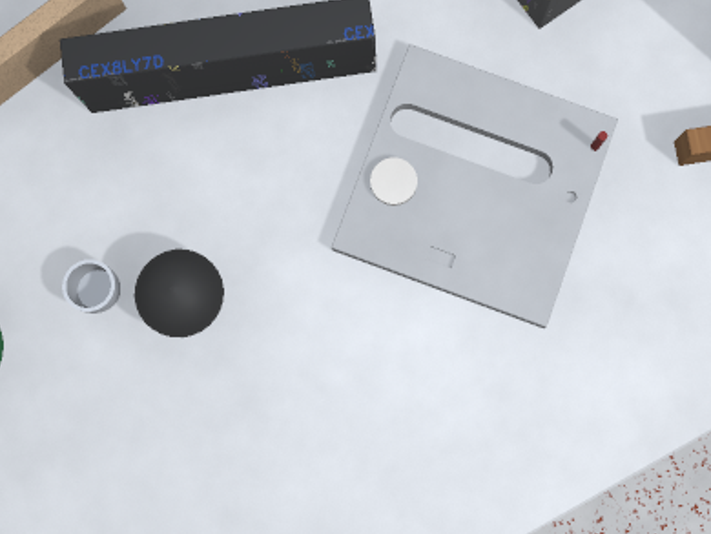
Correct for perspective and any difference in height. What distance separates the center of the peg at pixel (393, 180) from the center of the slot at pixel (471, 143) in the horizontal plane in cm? 5.9 cm.
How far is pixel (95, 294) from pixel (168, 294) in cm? 7.9 cm.
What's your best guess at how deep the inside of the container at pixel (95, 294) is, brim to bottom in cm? 2.5 cm.
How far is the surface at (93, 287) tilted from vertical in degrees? 90 degrees.
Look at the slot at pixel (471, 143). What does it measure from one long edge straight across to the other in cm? 2.3 cm.
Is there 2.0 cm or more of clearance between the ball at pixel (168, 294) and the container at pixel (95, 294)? No.
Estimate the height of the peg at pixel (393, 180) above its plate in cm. 0.7 cm.
